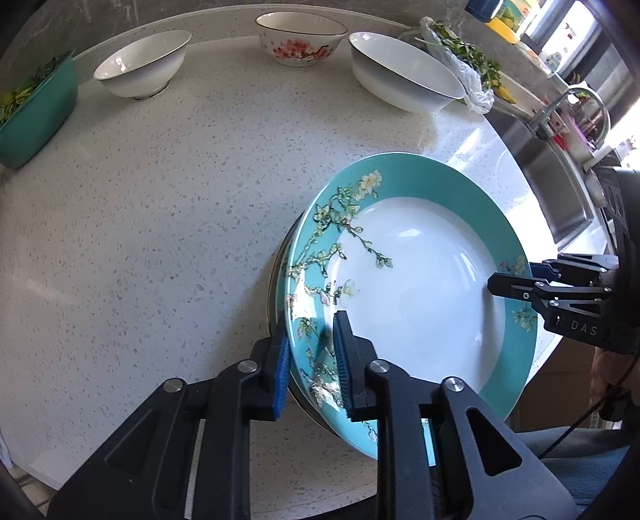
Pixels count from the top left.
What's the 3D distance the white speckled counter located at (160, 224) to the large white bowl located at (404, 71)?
about 0.378 metres
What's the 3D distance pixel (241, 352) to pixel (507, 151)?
about 0.554 metres
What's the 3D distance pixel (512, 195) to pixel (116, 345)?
about 0.519 metres
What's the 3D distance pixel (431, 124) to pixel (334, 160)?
about 0.197 metres
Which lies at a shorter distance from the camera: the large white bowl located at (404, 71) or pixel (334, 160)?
pixel (334, 160)
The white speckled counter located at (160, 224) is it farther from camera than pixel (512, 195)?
nope
